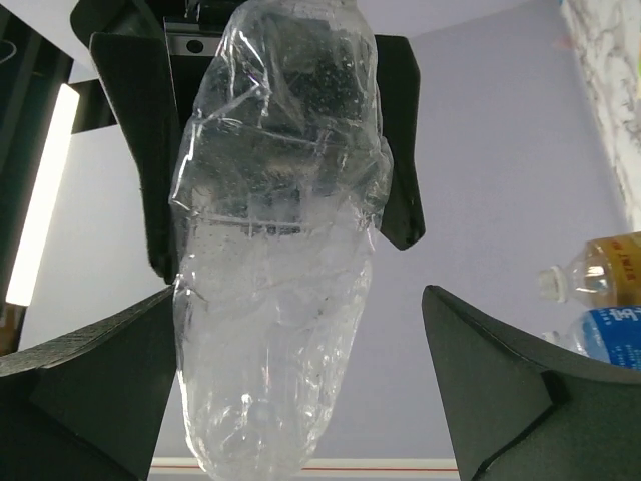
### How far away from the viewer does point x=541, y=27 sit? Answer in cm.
Estimated at 73.2 cm.

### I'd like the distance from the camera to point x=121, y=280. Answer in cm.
Depth: 91.8 cm.

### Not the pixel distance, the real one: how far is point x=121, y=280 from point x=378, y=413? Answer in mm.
Roughly 661 mm.

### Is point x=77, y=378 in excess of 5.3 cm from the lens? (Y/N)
Y

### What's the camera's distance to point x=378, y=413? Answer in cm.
I'd estimate 62.5 cm.

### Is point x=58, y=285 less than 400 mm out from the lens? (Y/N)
N

